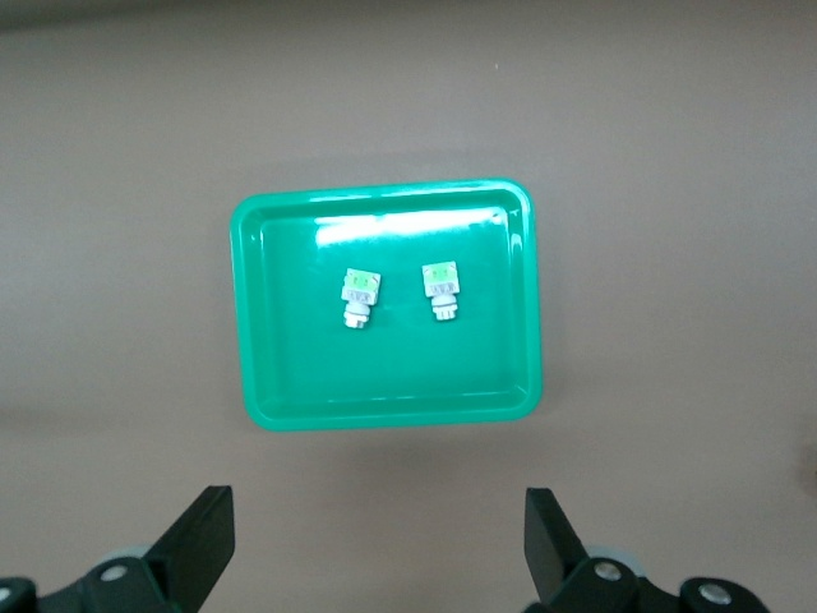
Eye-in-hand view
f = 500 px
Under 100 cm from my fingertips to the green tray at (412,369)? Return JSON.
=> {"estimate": true}
